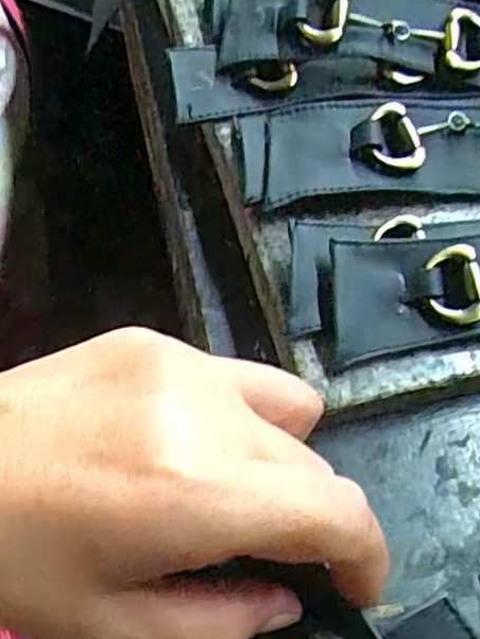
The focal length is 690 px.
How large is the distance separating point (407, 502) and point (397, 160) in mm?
118

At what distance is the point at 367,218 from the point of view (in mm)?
252

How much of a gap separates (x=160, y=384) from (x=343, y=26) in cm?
17.5

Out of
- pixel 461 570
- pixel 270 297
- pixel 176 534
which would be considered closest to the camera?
pixel 176 534

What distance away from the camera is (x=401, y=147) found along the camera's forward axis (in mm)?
251

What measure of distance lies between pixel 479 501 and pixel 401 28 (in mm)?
179

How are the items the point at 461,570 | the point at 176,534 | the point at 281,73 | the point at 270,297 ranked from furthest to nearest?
the point at 281,73 → the point at 270,297 → the point at 461,570 → the point at 176,534

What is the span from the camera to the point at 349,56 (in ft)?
0.906

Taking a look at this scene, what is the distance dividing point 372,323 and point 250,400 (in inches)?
2.45

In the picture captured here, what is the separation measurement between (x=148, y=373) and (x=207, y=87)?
0.488 feet

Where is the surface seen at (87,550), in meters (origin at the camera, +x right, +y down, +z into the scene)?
(-0.033, 0.050, 0.143)

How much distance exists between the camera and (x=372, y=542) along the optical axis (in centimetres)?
15.9

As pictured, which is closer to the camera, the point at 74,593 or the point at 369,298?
the point at 74,593

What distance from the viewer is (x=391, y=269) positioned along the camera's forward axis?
0.230m

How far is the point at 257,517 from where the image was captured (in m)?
0.147

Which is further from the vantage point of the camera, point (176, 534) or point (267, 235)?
point (267, 235)

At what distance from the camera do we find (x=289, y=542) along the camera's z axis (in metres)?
0.152

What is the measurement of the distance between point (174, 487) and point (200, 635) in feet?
0.163

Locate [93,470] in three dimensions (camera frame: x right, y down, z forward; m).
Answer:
(-0.032, 0.033, 0.147)

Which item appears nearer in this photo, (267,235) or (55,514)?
(55,514)

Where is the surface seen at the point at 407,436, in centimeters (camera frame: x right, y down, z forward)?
(5.6, 4.0, 23.3)

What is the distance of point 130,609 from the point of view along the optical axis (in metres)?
0.157

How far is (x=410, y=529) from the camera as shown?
0.217 metres
